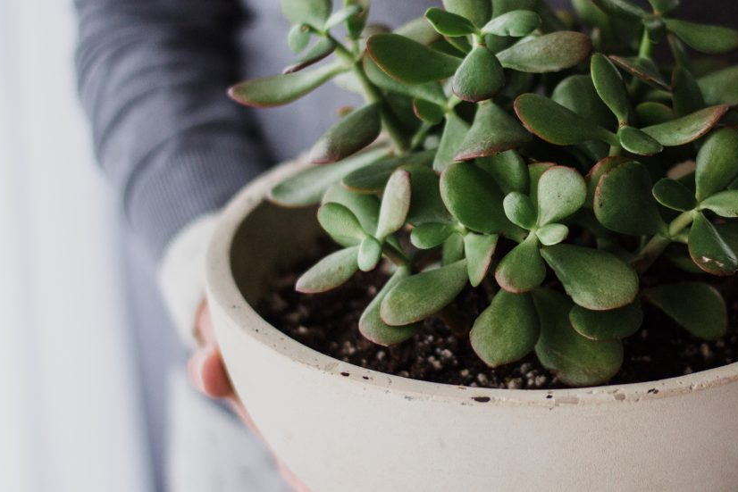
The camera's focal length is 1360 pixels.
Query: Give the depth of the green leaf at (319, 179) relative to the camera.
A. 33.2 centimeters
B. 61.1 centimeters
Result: B.
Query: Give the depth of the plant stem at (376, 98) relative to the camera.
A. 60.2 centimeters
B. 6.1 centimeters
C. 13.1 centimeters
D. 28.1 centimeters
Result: A.
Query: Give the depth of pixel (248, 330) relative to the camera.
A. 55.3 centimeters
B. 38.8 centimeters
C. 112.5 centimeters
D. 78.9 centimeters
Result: A.
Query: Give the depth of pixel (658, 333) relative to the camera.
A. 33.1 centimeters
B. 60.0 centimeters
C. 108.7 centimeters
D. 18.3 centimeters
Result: B.
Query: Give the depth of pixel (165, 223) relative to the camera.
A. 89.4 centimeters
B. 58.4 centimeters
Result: A.
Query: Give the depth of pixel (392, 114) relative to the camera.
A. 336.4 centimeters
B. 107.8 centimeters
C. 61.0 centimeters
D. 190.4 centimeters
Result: C.
